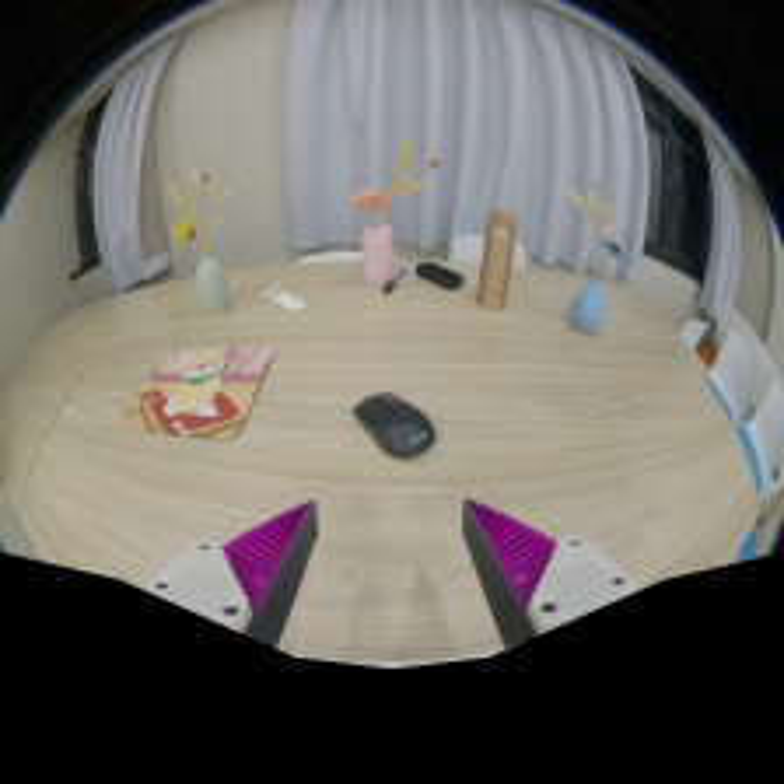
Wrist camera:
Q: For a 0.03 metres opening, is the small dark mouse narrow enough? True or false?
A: false
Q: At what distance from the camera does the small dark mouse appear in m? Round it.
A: 0.34
